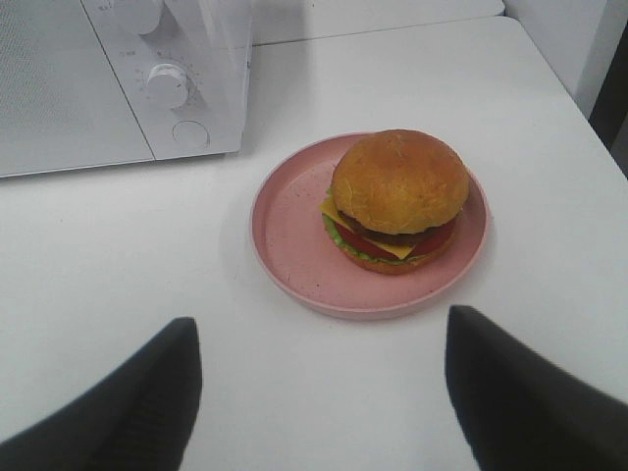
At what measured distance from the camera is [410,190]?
0.358 meters

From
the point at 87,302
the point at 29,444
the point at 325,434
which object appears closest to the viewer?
the point at 29,444

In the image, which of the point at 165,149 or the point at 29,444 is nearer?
the point at 29,444

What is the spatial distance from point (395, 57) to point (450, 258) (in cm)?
32.6

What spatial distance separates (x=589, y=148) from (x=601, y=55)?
0.102 metres

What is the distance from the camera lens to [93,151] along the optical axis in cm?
50.5

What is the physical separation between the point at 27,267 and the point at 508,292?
0.431 meters

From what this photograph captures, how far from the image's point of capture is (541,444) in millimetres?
76

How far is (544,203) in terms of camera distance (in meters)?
0.456

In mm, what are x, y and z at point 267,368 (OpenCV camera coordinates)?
(-36, 116, 379)

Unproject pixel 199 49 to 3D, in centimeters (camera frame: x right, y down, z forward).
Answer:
(-9.9, -14.6, 42.7)

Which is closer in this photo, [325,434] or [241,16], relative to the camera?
[325,434]

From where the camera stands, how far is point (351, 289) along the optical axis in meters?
0.411

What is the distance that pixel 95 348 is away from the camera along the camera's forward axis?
1.324ft

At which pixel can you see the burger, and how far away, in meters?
(397, 196), 0.358 meters

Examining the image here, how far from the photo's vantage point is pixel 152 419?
0.291 ft

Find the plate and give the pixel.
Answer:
[289,226]

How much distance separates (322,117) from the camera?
567 millimetres

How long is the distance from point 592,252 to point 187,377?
0.406m
